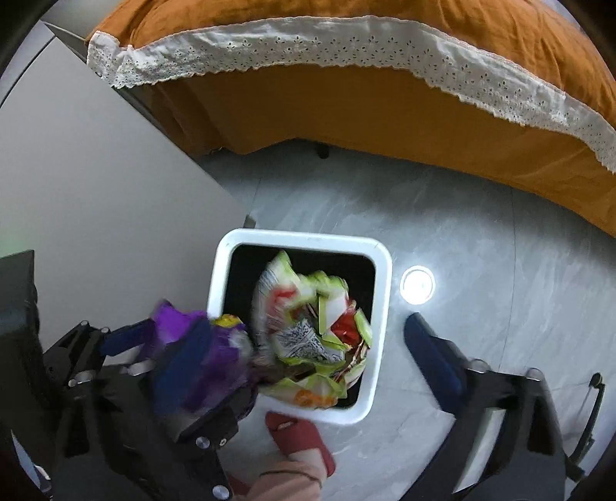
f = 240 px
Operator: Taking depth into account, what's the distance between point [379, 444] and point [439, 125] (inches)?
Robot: 27.1 inches
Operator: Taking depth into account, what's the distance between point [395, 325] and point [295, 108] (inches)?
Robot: 19.2 inches
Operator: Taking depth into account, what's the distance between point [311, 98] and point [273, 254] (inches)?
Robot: 10.4 inches
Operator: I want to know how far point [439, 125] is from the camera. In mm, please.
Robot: 307 millimeters
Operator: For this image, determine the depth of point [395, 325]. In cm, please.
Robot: 48.5 centimeters
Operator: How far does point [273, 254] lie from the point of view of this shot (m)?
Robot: 0.277 meters
